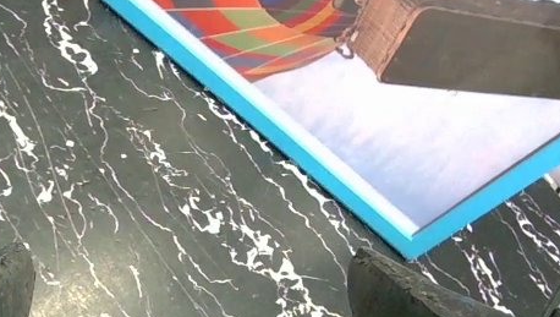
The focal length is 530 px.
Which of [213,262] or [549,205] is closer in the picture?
[213,262]

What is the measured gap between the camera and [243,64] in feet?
1.793

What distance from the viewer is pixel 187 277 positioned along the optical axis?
0.441 meters

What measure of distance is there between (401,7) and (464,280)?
1.065 feet

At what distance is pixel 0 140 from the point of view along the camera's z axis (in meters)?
0.405

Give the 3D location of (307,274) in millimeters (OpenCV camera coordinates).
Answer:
(25, 112, 513)

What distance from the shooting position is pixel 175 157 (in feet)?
1.621

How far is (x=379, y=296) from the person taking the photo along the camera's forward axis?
5.03 inches

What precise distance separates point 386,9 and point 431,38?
0.047m

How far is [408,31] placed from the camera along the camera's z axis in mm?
501

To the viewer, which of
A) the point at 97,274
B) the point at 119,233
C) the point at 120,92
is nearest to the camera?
the point at 97,274

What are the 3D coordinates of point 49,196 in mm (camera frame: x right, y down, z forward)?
(-187, 30, 405)

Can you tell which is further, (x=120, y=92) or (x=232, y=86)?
(x=232, y=86)

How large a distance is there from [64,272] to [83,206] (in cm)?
6.0

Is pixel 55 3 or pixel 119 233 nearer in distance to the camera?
pixel 119 233

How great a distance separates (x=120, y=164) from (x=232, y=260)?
13.3 cm

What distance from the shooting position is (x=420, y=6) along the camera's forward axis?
489 millimetres

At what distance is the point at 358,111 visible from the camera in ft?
1.795

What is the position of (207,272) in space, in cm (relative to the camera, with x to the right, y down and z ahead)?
(-6.4, 9.9, 45.4)

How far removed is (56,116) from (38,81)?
0.038 meters

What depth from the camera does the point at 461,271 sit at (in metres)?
0.642

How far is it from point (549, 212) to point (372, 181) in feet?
1.216

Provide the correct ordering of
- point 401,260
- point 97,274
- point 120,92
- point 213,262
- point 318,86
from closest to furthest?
point 97,274, point 213,262, point 120,92, point 318,86, point 401,260
